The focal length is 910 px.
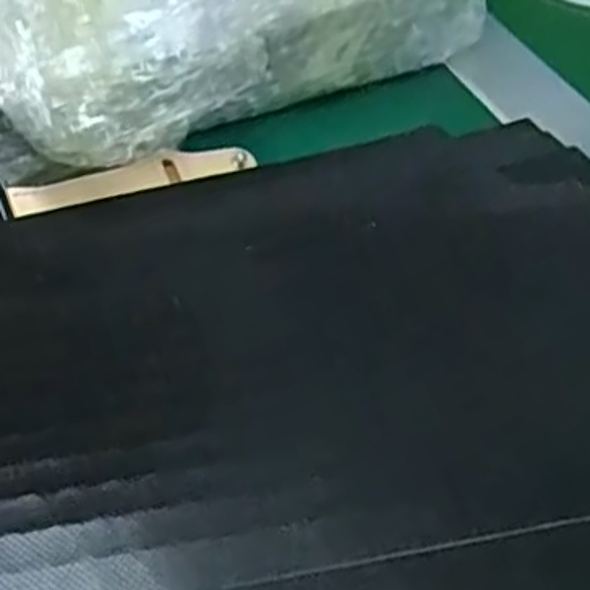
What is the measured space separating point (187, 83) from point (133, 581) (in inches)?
6.26

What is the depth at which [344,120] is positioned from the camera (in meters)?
0.382

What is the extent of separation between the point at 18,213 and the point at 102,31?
0.236 feet

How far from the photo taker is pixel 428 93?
1.287ft

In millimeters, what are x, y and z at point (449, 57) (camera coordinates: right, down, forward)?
(64, -100, 388)

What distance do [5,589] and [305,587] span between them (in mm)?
71

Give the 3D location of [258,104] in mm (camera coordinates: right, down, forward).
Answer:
(-14, -73, 347)

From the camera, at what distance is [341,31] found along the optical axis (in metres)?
0.343

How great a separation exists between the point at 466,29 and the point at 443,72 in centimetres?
1.9

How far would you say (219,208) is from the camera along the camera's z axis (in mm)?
318

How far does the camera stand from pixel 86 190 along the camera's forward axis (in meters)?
0.306

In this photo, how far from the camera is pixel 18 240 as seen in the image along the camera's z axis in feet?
0.955

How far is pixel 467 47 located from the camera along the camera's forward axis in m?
0.392

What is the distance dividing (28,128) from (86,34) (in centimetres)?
4.9

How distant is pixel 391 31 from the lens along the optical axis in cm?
35.5

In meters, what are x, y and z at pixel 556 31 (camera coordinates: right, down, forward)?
(0.228, -0.232, 0.824)

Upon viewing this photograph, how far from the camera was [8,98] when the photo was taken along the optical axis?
28.0 centimetres
